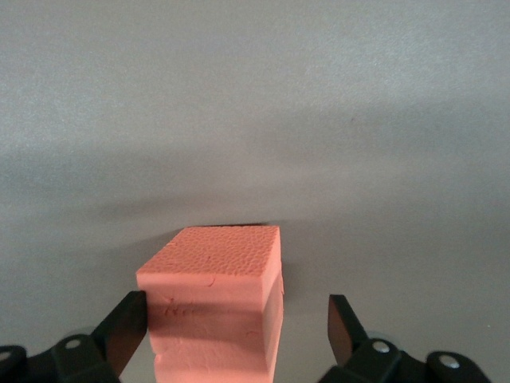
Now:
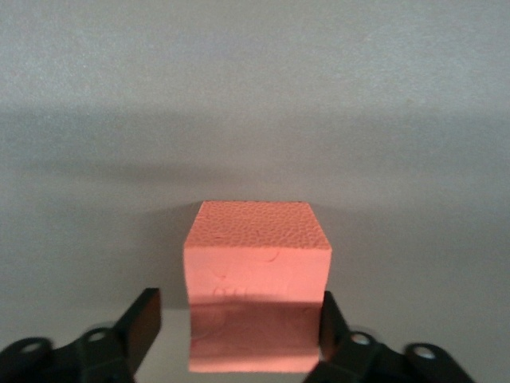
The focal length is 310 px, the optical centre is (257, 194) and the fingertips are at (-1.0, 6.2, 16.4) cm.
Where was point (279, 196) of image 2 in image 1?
[254, 218]
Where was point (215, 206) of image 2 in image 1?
[191, 232]
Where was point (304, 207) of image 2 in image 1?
[271, 232]
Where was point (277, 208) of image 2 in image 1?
[245, 233]
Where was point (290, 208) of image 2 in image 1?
[257, 233]
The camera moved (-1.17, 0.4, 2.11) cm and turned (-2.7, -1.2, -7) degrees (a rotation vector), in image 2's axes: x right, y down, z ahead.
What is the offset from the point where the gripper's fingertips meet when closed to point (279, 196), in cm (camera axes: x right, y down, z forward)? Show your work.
In image 1: (254, 218)
Lens distortion: small
Corrected for the turn = (254, 218) rotated by (2.7, 1.2, 7) degrees = (258, 203)
Shift in x = 258 - 279 = -21 px
Pixels from centre = 258 - 257 = 1 px
Depth = (focal length * move right - pixels from centre * move ahead) / shift = (310 * (-1.17) - 1 * 2.11) / (-21) = (-362.7 - 2.11) / (-21) = -364.81 / (-21) = 17.4 cm
Right of the camera = (x - centre x) * depth / focal length = (279 - 257) * 17.4 / 310 = 1.2 cm
Down from the camera = (y - centre y) * depth / focal length = (196 - 194) * 17.4 / 310 = 0.1 cm
From the fingertips = (right, down, depth) - fingertips = (1.2, 0.1, 17.4) - (-1.0, 6.2, 16.4) = (2.2, -6.1, 1.0) cm
Would closing now pinch that exact spot? no
